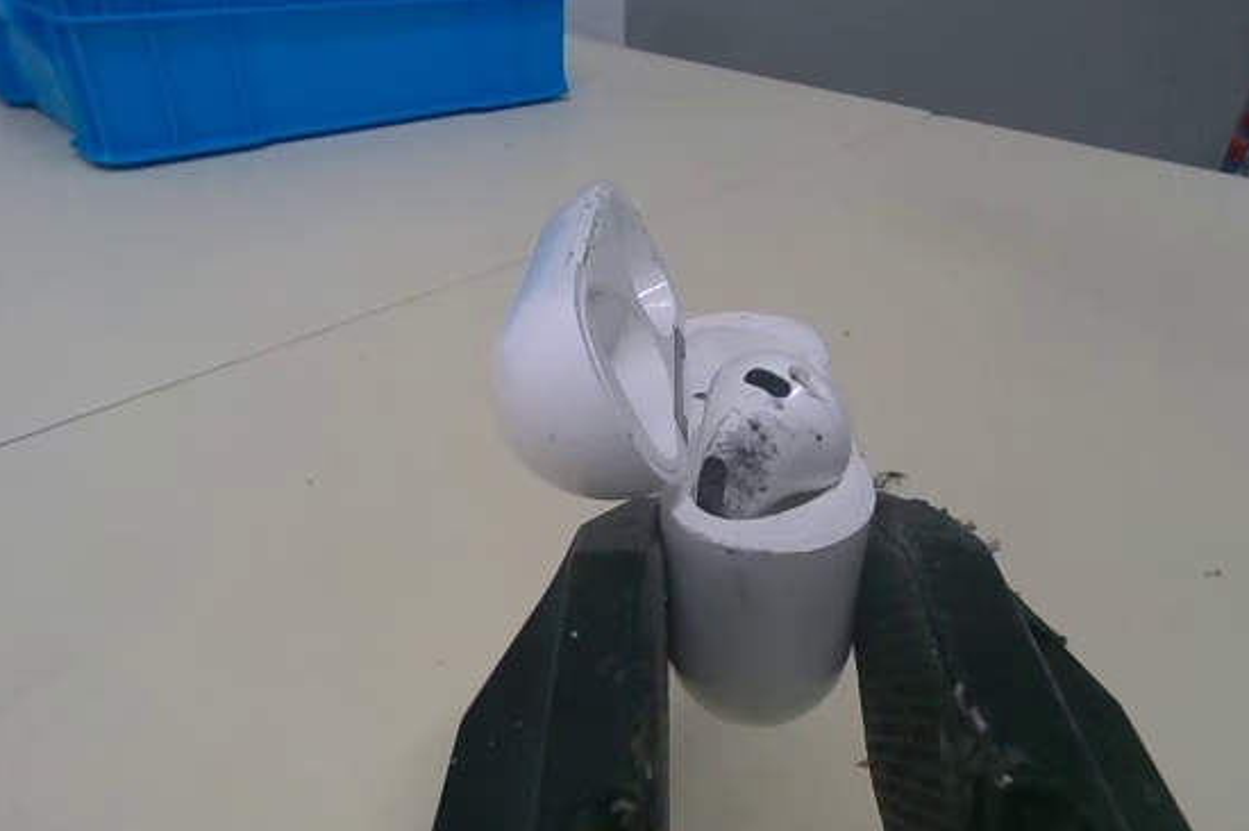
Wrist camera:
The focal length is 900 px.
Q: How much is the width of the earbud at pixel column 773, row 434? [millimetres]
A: approximately 14 mm
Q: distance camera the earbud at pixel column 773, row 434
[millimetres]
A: approximately 76 mm
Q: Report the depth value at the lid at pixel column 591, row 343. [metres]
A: approximately 0.075 m
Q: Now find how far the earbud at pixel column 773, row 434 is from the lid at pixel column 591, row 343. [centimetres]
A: approximately 1.7 cm
